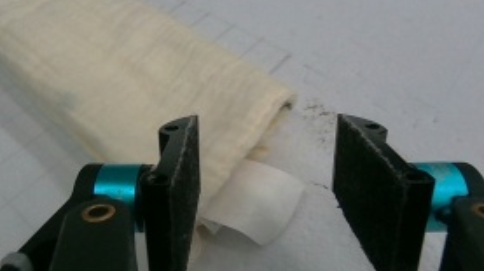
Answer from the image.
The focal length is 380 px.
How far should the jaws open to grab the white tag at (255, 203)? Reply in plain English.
The estimated width of the white tag at (255, 203) is 2.8 cm.
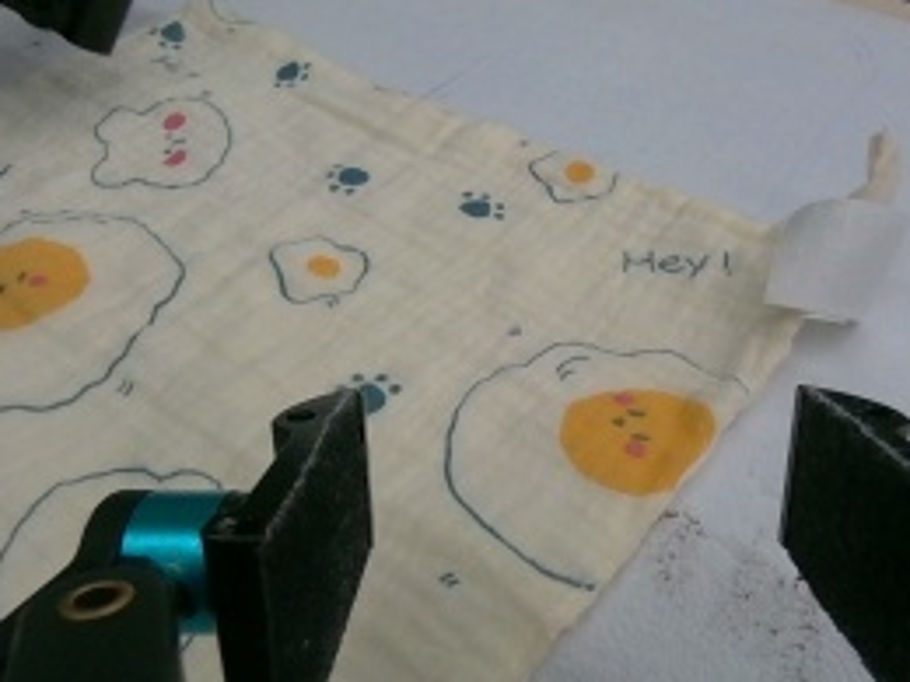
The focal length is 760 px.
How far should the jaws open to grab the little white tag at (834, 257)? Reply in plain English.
The estimated width of the little white tag at (834, 257) is 3.2 cm.
